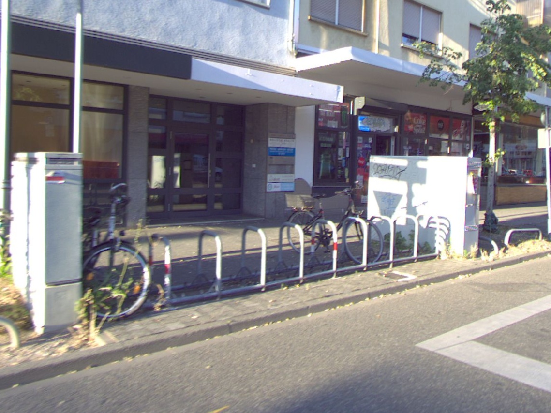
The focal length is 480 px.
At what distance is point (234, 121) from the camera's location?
1221cm

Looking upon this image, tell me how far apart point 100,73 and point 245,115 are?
4.44 m

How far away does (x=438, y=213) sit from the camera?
833cm

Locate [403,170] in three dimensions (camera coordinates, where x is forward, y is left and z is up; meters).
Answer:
(8.88, -2.36, 0.64)

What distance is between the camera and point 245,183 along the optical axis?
1225 centimetres

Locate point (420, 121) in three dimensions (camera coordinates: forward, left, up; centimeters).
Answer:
(1538, -466, 263)

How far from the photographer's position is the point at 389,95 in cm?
1432

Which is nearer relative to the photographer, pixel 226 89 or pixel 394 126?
pixel 226 89

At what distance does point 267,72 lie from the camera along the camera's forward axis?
30.8 feet

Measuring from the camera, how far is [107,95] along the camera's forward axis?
9.94 meters

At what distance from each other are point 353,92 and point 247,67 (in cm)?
510

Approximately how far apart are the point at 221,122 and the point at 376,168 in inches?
165

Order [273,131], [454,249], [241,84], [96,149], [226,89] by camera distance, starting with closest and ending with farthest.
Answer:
1. [454,249]
2. [241,84]
3. [226,89]
4. [96,149]
5. [273,131]

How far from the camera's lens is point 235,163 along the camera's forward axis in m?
12.7

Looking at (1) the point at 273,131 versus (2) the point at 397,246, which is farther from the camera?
(1) the point at 273,131

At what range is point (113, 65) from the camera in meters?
7.19

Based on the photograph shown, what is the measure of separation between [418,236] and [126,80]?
5948 millimetres

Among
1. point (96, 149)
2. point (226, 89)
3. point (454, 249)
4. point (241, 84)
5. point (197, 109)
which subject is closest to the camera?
point (454, 249)

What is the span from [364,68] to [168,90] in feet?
16.4

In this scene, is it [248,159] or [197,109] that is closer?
[248,159]

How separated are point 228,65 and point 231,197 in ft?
15.6

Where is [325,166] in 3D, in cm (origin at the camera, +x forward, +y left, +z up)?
(1283, -134, 105)

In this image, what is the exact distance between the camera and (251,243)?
852cm
